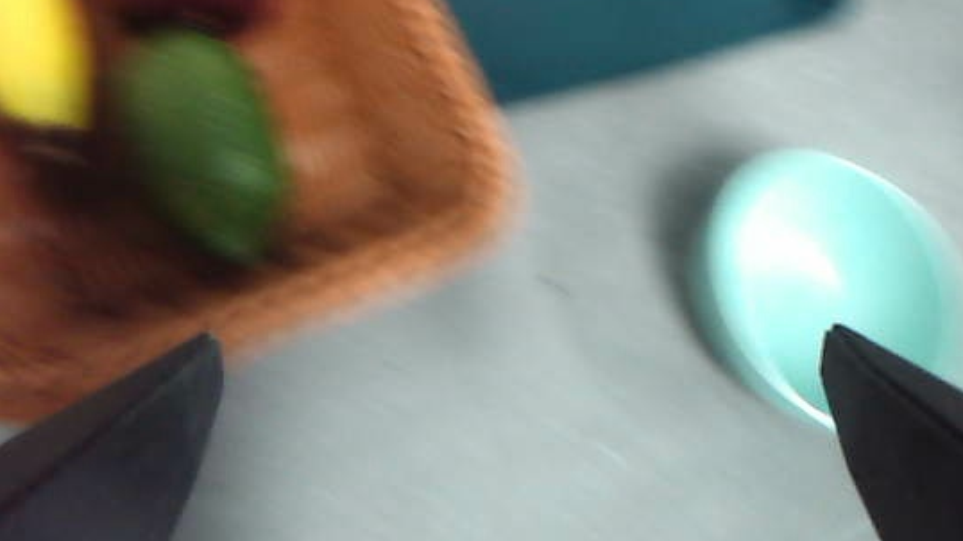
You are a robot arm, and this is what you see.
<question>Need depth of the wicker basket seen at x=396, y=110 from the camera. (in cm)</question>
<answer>The depth is 34.0 cm.</answer>
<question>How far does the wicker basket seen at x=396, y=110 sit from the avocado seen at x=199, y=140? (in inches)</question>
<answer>Just about 3.4 in.</answer>
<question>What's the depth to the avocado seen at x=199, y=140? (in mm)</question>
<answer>It's roughly 278 mm from the lens.</answer>
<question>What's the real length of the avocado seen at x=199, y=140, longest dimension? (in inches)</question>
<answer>I'd guess 3.6 in.</answer>
